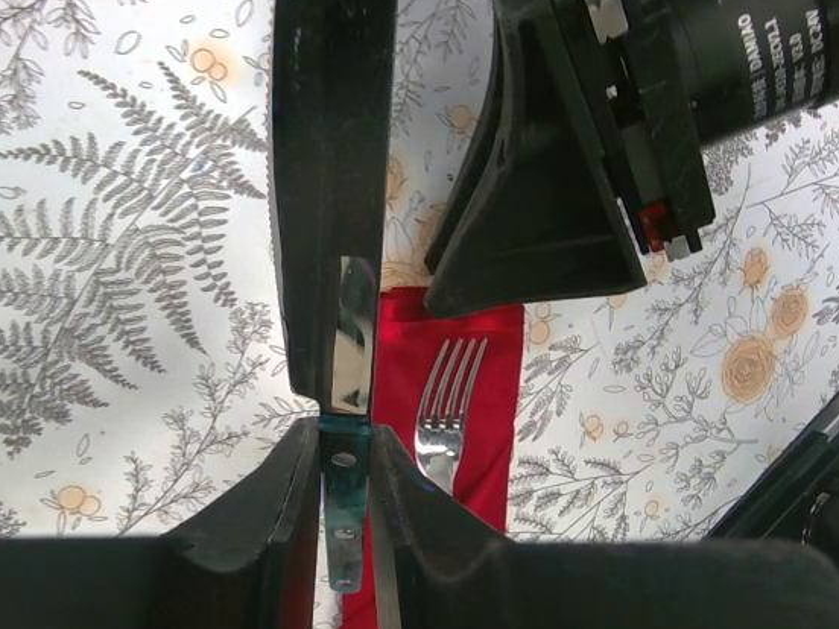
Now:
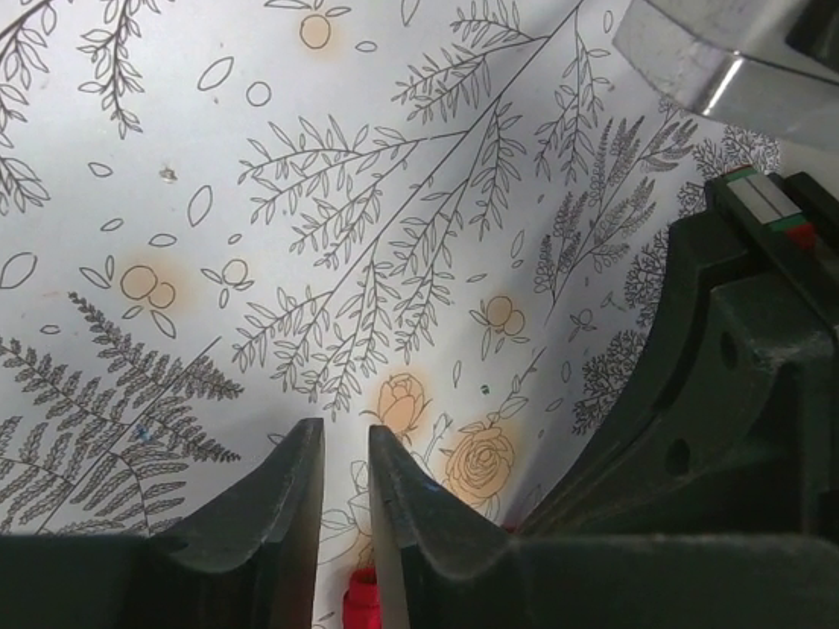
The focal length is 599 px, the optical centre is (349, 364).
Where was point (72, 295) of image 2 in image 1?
[159, 63]
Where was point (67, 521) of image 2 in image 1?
[148, 223]
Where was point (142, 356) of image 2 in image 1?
[202, 112]
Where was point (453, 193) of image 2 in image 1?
[423, 23]
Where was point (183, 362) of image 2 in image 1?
[229, 120]
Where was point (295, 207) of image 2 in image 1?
hidden
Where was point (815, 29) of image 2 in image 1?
moved
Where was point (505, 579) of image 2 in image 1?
on the gripper
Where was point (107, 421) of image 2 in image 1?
[178, 154]
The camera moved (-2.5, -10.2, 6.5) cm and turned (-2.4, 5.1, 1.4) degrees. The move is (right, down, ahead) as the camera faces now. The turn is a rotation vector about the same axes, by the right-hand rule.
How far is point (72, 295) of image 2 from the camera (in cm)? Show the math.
In image 1: (159, 63)
Lens distortion: small
Corrected for the turn = (159, 63) rotated by (2.4, -5.1, -1.4) degrees = (85, 26)
Disparity in y = 26 - 295 = -269 px
Pixels from centre = 26 - 364 = -338 px
Depth = (focal length * move down - pixels from centre * move ahead) / disparity = (599 * (-10.2) - (-338) * 6.5) / (-269) = (-6109.8 - (-2197)) / (-269) = -3912.8 / (-269) = 14.5 cm
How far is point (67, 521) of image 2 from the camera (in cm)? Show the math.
In image 1: (148, 223)
Lens distortion: small
Corrected for the turn = (148, 223) rotated by (2.4, -5.1, -1.4) degrees = (80, 197)
Disparity in y = 197 - 521 = -324 px
Pixels from centre = 197 - 364 = -167 px
Depth = (focal length * move down - pixels from centre * move ahead) / disparity = (599 * (-10.2) - (-167) * 6.5) / (-324) = (-6109.8 - (-1085.5)) / (-324) = -5024.3 / (-324) = 15.5 cm
